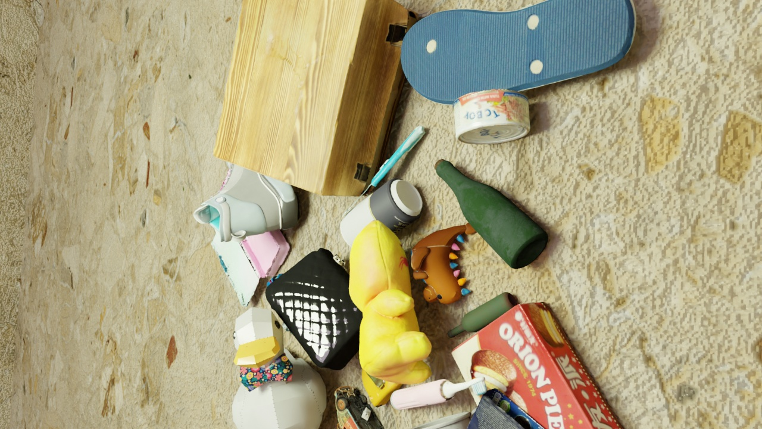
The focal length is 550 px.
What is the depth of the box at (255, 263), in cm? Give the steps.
Opposite edges: (211, 245), (290, 245)
Actual size across the line of sight ~ 15.0 cm
Size in pixels = 290 - 211 = 79 px
Distance = focal length * actual size / size in pixels = 550 * 15.0 / 79 = 104.4 cm
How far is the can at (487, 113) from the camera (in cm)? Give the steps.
Opposite edges: (454, 116), (529, 116)
Actual size across the line of sight ~ 8.7 cm
Size in pixels = 529 - 454 = 75 px
Distance = focal length * actual size / size in pixels = 550 * 8.7 / 75 = 63.8 cm
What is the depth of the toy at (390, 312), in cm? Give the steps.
Opposite edges: (375, 220), (400, 384)
Actual size across the line of sight ~ 21.1 cm
Size in pixels = sqrt((400 - 375)**2 + (384 - 220)**2) = 166 px
Distance = focal length * actual size / size in pixels = 550 * 21.1 / 166 = 69.9 cm
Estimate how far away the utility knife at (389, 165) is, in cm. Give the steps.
Opposite edges: (424, 127), (361, 196)
Actual size across the line of sight ~ 13.0 cm
Size in pixels = sqrt((424 - 361)**2 + (196 - 127)**2) = 93 px
Distance = focal length * actual size / size in pixels = 550 * 13.0 / 93 = 76.9 cm
